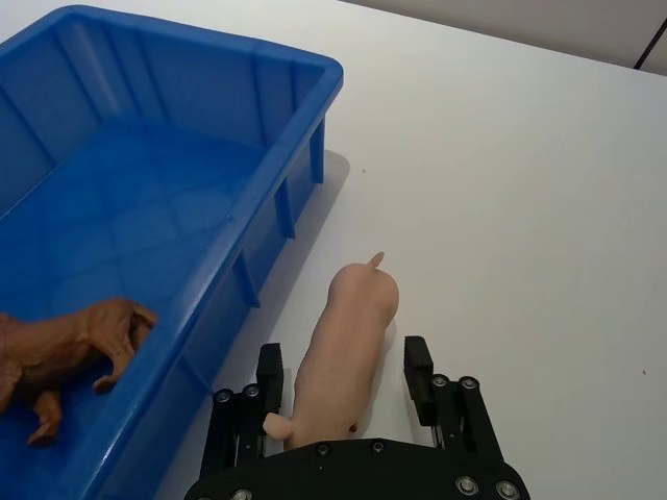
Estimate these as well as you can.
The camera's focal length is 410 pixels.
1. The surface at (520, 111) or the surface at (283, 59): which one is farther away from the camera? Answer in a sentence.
Of the surface at (520, 111) and the surface at (283, 59), the one farther from the camera is the surface at (520, 111).
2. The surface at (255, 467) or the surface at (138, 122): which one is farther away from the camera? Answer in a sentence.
Of the surface at (255, 467) and the surface at (138, 122), the one sitting further away is the surface at (138, 122).
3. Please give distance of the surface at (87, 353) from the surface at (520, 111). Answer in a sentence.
Between the surface at (87, 353) and the surface at (520, 111), the distance is 32.1 centimetres.
